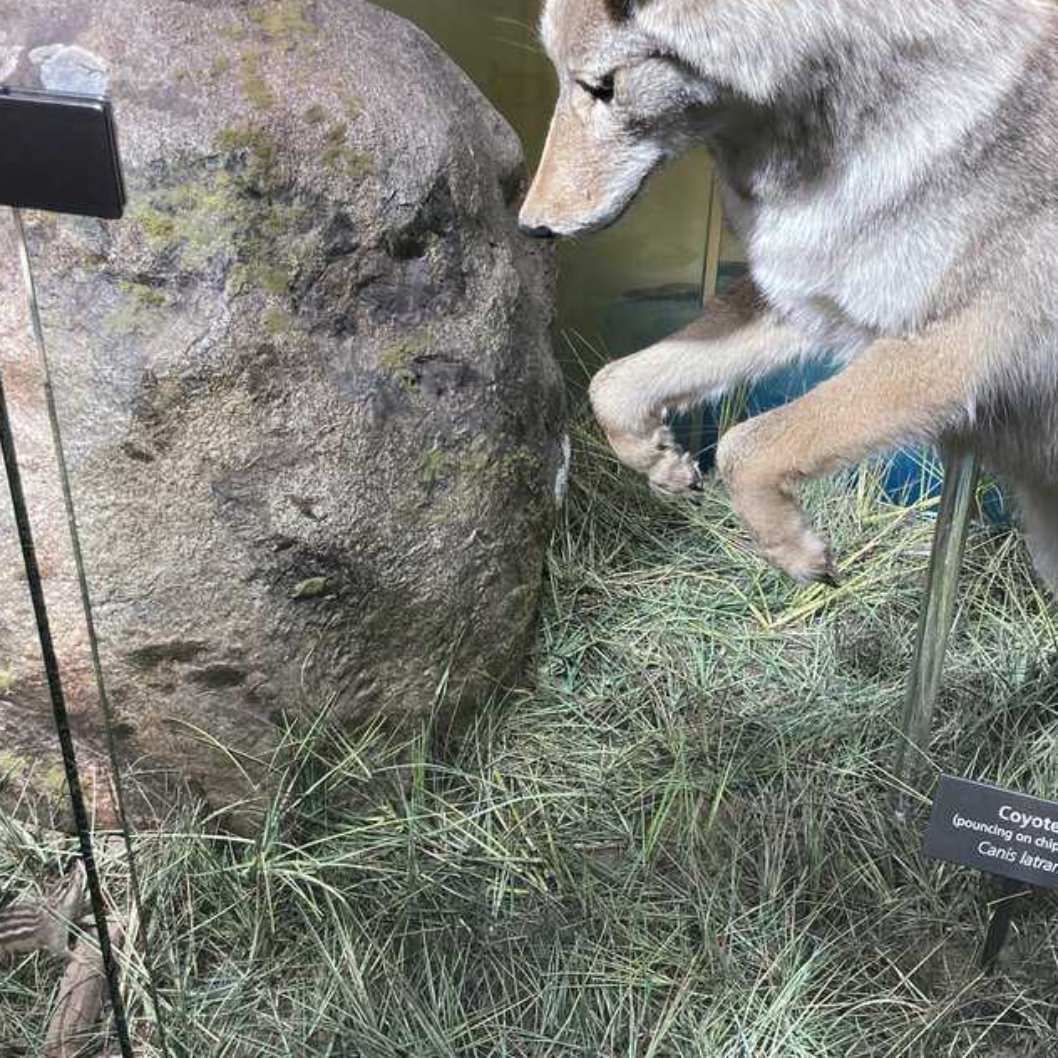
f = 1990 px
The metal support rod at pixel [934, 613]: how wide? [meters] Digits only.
0.016
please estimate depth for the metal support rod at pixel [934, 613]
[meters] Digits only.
1.044
